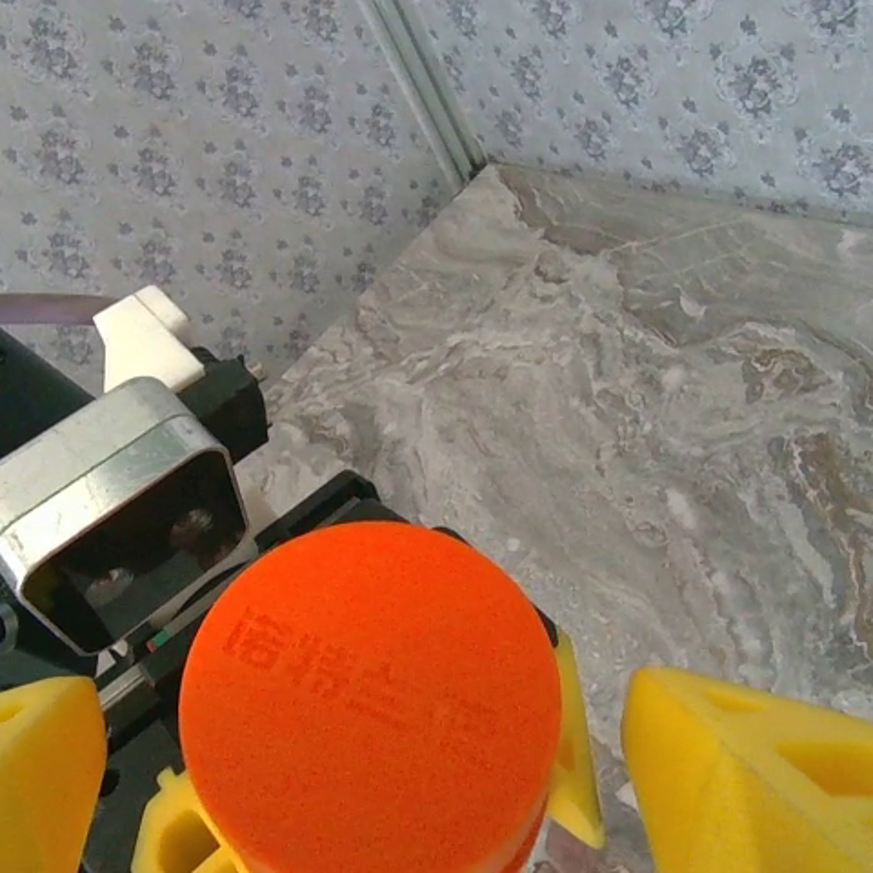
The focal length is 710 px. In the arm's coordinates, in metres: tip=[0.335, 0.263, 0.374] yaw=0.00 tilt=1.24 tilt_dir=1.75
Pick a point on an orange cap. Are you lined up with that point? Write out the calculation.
Orange cap: at (371, 695)
Spot straight below the gripper: (363, 706)
Gap right in the image ≈ 0.004 m
Gap up in the image ≈ -0.002 m
Image right, in the arm's axes = (cos(yaw), sin(yaw)) = (cos(0.00), sin(0.00)) = (1.000, 0.000)
Image up, in the arm's axes = (-sin(yaw), cos(yaw)) = (0.000, 1.000)
Move = gap right · image right + gap up · image up = 0.004 · (1.000, 0.000) + (-0.002) · (0.000, 1.000) = (0.004, -0.002) m
New position = tip + move = (0.335, 0.263) + (0.004, -0.002) = (0.339, 0.261) m
Distance to move = √(0.004² + (-0.002)²) = 0.004 m
Lined up (within 0.02 m)? 0.004 < 0.02, so yes
